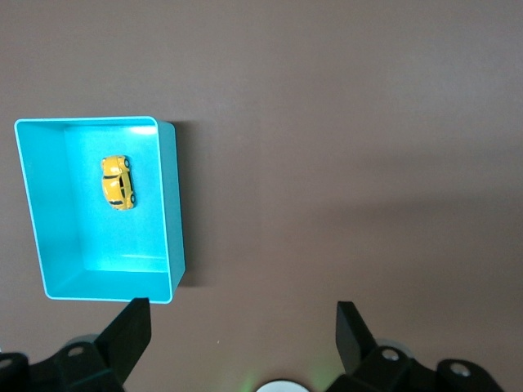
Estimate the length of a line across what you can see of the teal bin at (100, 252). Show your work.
Actual size: about 24.9 cm
Edge pixels: (31, 215), (179, 205)
Size in the image = sqrt((179 - 31)^2 + (215 - 205)^2) = 148 px
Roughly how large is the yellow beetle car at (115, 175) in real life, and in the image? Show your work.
Actual size: about 10.0 cm
Edge pixels: (112, 156), (121, 209)
Size in the image = sqrt((121 - 112)^2 + (209 - 156)^2) = 54 px
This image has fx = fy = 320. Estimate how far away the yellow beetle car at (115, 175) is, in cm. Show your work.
Distance = focal length * actual size / size in the image = 320 * 10.0 / 54 = 59.3 cm
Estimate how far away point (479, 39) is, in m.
0.51
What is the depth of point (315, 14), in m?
0.52
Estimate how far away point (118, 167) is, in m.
0.59
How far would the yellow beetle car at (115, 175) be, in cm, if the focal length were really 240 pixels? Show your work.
Distance = focal length * actual size / size in the image = 240 * 10.0 / 54 = 44.4 cm
